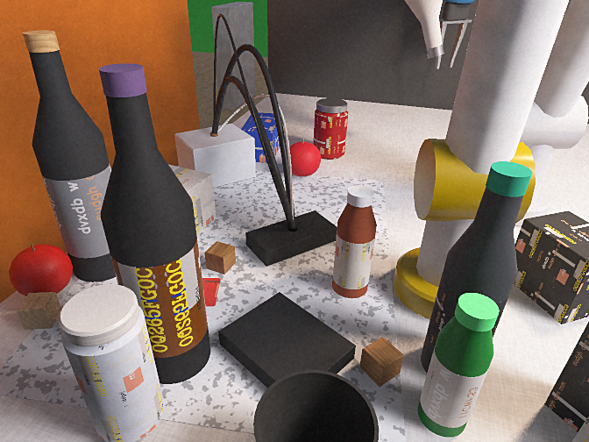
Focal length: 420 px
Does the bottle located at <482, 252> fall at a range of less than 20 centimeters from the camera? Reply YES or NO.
NO
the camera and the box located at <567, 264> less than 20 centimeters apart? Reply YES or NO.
NO
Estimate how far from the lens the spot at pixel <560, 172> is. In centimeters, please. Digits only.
88.6
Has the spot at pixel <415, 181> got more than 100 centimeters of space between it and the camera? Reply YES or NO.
NO
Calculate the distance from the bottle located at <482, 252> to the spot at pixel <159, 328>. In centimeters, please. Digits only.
29.4
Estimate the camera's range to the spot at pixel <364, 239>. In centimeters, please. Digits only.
49.4
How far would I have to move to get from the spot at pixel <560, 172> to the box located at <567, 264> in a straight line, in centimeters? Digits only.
48.8
